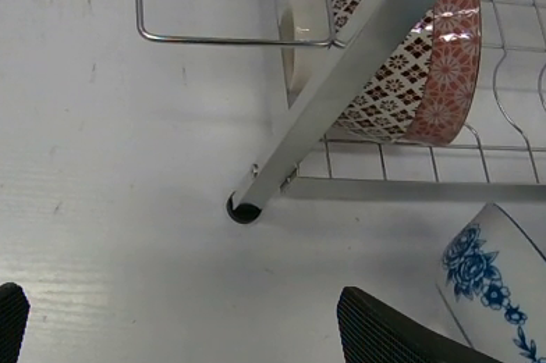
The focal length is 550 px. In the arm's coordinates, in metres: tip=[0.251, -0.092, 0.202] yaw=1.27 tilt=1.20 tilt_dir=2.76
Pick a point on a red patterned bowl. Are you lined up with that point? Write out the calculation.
Red patterned bowl: pixel (418, 96)
Going straight down, the gripper lands at: (127, 355)
Offset right in the image ~ 0.131 m
Offset up in the image ~ 0.121 m
Image right, in the arm's axes = (cos(yaw), sin(yaw)) = (cos(1.27), sin(1.27)) = (0.296, 0.955)
Image up, in the arm's axes = (-sin(yaw), cos(yaw)) = (-0.955, 0.296)
Move = offset right * image right + offset up * image up = 0.131 * (0.296, 0.955) + 0.121 * (-0.955, 0.296) = (-0.077, 0.161) m
Target = tip + move = (0.251, -0.092) + (-0.077, 0.161) = (0.174, 0.069) m
Distance to move = sqrt((-0.077)**2 + 0.161**2) = 0.178 m
Lined up (within 0.02 m)? 0.178 >= 0.02, so no
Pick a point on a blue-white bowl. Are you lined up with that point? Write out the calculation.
Blue-white bowl: pixel (517, 315)
Going straight down, the gripper lands at: (127, 355)
Offset right in the image ~ 0.148 m
Offset up in the image ~ 0.008 m
Image right, in the arm's axes = (cos(yaw), sin(yaw)) = (cos(1.27), sin(1.27)) = (0.296, 0.955)
Image up, in the arm's axes = (-sin(yaw), cos(yaw)) = (-0.955, 0.296)
Move = offset right * image right + offset up * image up = 0.148 * (0.296, 0.955) + 0.008 * (-0.955, 0.296) = (0.036, 0.144) m
Target = tip + move = (0.251, -0.092) + (0.036, 0.144) = (0.287, 0.052) m
Distance to move = sqrt(0.036**2 + 0.144**2) = 0.148 m
Lined up (within 0.02 m)? 0.148 >= 0.02, so no
